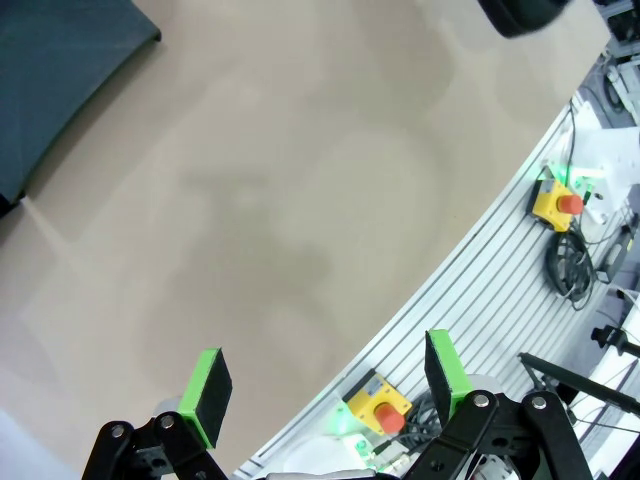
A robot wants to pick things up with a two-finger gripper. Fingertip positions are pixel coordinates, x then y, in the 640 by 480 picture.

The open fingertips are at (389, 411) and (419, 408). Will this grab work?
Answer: No

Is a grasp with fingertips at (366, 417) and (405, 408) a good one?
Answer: Yes

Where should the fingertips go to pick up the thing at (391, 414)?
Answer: [[372, 438], [395, 399]]

